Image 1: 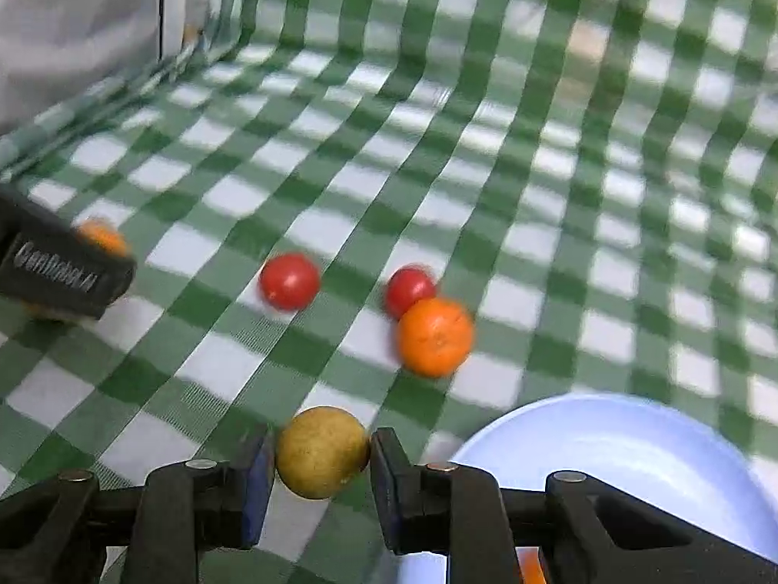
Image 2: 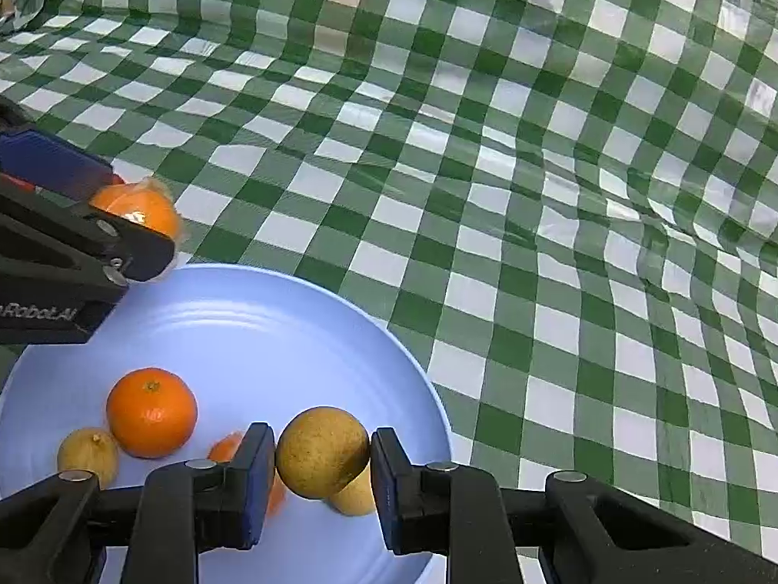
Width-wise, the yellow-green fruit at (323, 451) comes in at 2.5 centimeters.
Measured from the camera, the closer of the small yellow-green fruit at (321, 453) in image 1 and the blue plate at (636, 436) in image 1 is the small yellow-green fruit.
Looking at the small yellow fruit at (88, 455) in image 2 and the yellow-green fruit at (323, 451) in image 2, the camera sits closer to the yellow-green fruit.
